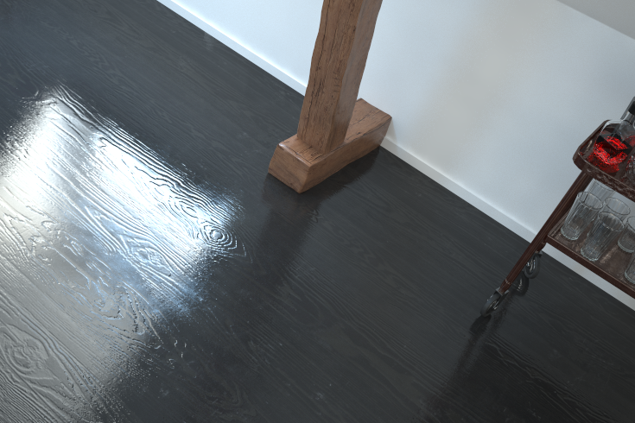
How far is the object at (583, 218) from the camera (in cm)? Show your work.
Edge pixels: (594, 194), (565, 237)
Actual span ≈ 17.2 cm
Span in pixels = √((594 − 565)² + (237 − 194)²) = 52 px
Focal length ≈ 770 px
Distance from the camera = focal length × actual span / span in pixels = 770 × 17.2 / 52 = 254.7 cm
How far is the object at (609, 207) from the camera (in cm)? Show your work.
Edge pixels: (609, 196), (595, 225)
Actual span ≈ 10.9 cm
Span in pixels = √((609 − 595)² + (225 − 196)²) = 32 px
Distance from the camera = focal length × actual span / span in pixels = 770 × 10.9 / 32 = 262.3 cm
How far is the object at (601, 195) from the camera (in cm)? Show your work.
Edge pixels: (590, 180), (612, 195)
Actual span ≈ 9.1 cm
Span in pixels = √((612 − 590)² + (195 − 180)²) = 27 px
Distance from the camera = focal length × actual span / span in pixels = 770 × 9.1 / 27 = 259.5 cm
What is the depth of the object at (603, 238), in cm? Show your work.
Edge pixels: (614, 214), (588, 259)
Actual span ≈ 16.9 cm
Span in pixels = √((614 − 588)² + (259 − 214)²) = 52 px
Distance from the camera = focal length × actual span / span in pixels = 770 × 16.9 / 52 = 250.2 cm
